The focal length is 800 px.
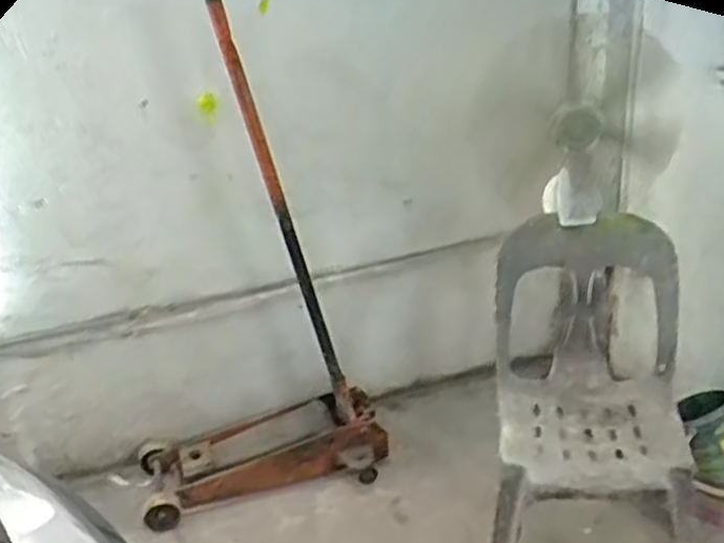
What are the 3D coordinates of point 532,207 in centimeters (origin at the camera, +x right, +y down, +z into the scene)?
(43.0, -16.2, 200.4)

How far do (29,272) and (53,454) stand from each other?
0.56m

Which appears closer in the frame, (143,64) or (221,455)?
(143,64)

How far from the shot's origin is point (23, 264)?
6.461ft

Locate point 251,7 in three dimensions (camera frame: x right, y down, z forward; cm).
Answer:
(-26.4, -63.1, 191.3)

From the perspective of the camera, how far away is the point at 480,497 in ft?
6.65

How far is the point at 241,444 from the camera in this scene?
7.013 ft

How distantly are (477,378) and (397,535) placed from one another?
0.55 meters

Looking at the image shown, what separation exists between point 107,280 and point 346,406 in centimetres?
71.1

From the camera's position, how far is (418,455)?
7.061 feet

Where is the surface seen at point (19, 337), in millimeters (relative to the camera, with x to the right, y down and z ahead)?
(-871, 169, 2051)

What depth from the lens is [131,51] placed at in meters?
1.76

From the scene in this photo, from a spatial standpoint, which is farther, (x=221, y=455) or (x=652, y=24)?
(x=652, y=24)

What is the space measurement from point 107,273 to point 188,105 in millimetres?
479

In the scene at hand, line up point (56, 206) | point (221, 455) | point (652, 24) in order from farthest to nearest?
point (652, 24) → point (221, 455) → point (56, 206)

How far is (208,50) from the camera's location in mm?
1859

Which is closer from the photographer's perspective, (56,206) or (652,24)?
(56,206)

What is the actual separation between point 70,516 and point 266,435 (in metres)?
1.25

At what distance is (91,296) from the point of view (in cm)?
202.3

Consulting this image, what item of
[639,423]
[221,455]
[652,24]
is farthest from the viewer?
[652,24]

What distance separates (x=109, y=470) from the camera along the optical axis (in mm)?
2269

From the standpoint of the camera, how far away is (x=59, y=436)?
2.18 meters

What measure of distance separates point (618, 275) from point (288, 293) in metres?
0.84
